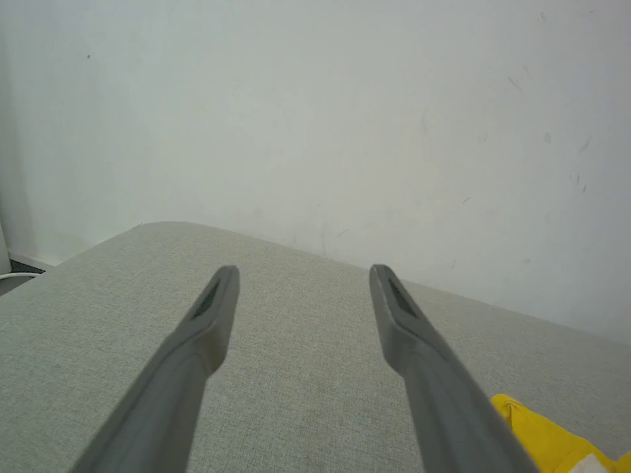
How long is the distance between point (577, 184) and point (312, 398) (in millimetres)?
564

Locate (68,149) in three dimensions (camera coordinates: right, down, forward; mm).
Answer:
(-540, -190, 691)

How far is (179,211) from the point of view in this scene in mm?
703

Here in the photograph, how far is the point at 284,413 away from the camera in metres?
0.24

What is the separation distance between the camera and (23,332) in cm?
28.0

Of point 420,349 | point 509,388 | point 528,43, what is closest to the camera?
point 420,349

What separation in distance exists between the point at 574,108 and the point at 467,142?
164mm

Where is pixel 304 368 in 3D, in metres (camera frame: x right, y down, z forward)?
(-0.010, 0.115, 0.284)

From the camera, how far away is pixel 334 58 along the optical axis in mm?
521

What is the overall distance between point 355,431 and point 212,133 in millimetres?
551

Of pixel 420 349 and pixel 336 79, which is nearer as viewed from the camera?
pixel 420 349

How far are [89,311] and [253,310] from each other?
0.16m

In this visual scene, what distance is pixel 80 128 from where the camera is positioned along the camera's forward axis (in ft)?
2.18

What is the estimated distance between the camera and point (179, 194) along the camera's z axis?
2.248 ft

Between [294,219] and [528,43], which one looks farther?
[294,219]

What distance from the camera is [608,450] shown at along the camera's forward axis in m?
0.27

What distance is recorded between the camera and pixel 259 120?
0.58m
